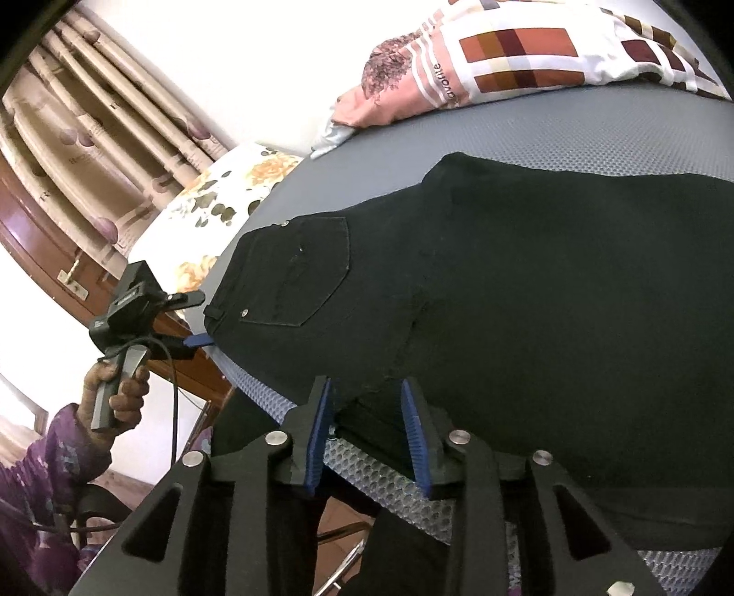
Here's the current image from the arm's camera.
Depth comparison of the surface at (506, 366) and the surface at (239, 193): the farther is the surface at (239, 193).
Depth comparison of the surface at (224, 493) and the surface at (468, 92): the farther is the surface at (468, 92).
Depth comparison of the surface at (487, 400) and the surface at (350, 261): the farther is the surface at (350, 261).
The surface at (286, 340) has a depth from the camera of 22.4 centimetres.
